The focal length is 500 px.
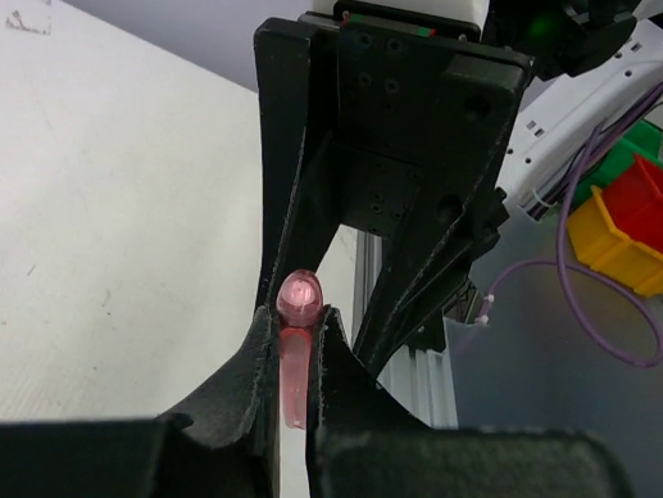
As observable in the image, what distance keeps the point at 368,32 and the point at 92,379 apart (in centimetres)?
31.1

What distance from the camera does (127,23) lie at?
27.26 inches

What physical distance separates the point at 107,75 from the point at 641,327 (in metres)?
0.819

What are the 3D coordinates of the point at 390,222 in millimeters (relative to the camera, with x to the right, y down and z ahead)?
(24, -11, 206)

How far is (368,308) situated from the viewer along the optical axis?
0.568 feet

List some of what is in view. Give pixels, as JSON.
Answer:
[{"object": "pink highlighter", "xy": [290, 361]}]

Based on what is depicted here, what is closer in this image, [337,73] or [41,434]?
[41,434]

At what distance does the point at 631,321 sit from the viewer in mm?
747

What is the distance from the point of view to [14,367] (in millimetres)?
334

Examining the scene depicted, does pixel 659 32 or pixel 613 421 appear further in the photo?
pixel 613 421

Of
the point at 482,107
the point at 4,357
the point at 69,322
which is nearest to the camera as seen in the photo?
the point at 482,107

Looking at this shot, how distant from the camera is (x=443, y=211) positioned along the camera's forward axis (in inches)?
6.29

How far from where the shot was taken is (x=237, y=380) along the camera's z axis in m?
0.091

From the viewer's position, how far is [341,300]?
1.673ft

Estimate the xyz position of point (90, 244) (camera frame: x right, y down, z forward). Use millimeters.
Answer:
(-202, -4, 420)

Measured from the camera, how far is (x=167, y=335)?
0.399 metres

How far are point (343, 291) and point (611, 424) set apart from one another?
1.149 feet

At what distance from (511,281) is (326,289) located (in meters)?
0.291
